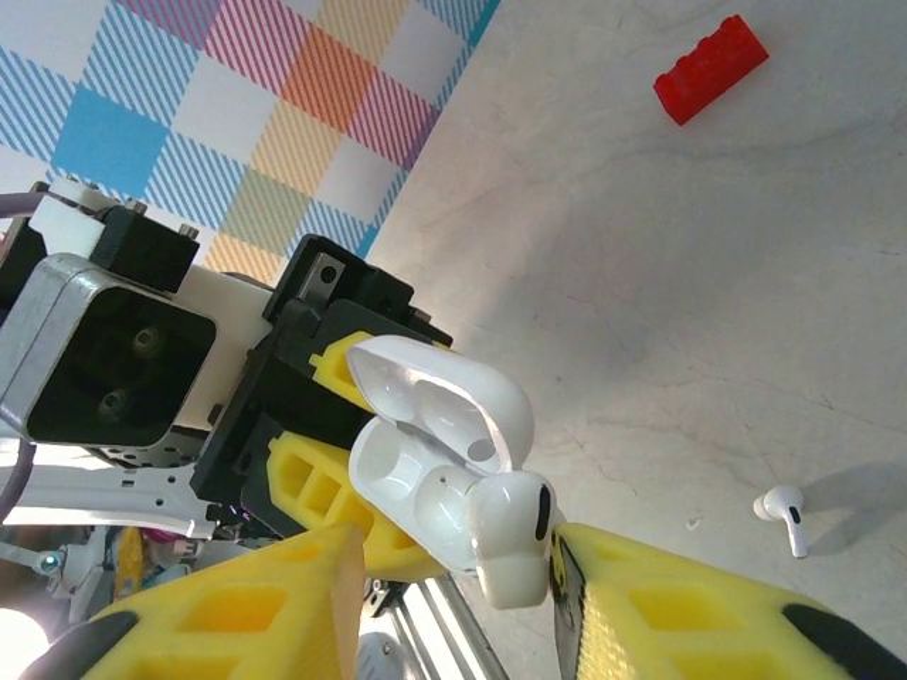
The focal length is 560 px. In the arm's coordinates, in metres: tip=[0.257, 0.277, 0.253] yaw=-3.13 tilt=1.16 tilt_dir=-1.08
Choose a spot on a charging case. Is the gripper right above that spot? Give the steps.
Charging case: at (455, 424)
Going straight down, the gripper lands at: (866, 602)
Offset right in the image ≈ -0.008 m
Offset up in the image ≈ 0.027 m
Image right, in the arm's axes = (cos(yaw), sin(yaw)) = (cos(-3.13), sin(-3.13)) = (-1.000, -0.012)
Image up, in the arm's axes = (-sin(yaw), cos(yaw)) = (0.012, -1.000)
Move = offset right · image right + offset up · image up = -0.008 · (-1.000, -0.012) + 0.027 · (0.012, -1.000) = (0.008, -0.027) m
Target = tip + move = (0.257, 0.277) + (0.008, -0.027) = (0.265, 0.250) m
Length of the move = √(0.008² + (-0.027)²) = 0.028 m
Lined up (within 0.02 m)? 0.028 ≥ 0.02, so no
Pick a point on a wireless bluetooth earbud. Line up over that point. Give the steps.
Wireless bluetooth earbud: at (782, 503)
Going straight down, the gripper lands at: (866, 602)
Offset right in the image ≈ -0.017 m
Offset up in the image ≈ 0.042 m
Image right, in the arm's axes = (cos(yaw), sin(yaw)) = (cos(-3.13), sin(-3.13)) = (-1.000, -0.012)
Image up, in the arm's axes = (-sin(yaw), cos(yaw)) = (0.012, -1.000)
Move = offset right · image right + offset up · image up = -0.017 · (-1.000, -0.012) + 0.042 · (0.012, -1.000) = (0.018, -0.042) m
Target = tip + move = (0.257, 0.277) + (0.018, -0.042) = (0.275, 0.235) m
Length of the move = √(0.018² + (-0.042)²) = 0.046 m
Lined up to begin with (within 0.02 m)? 0.046 ≥ 0.02, so no
